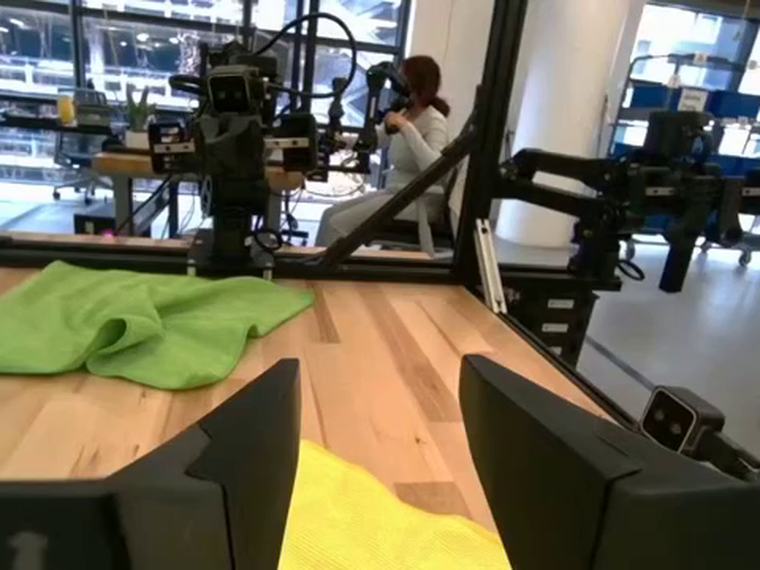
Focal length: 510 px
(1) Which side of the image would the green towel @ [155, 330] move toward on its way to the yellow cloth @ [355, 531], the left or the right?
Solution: right
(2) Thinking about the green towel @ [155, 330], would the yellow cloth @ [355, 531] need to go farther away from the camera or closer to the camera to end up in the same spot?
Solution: farther
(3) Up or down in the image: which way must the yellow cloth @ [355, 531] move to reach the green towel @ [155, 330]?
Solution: up
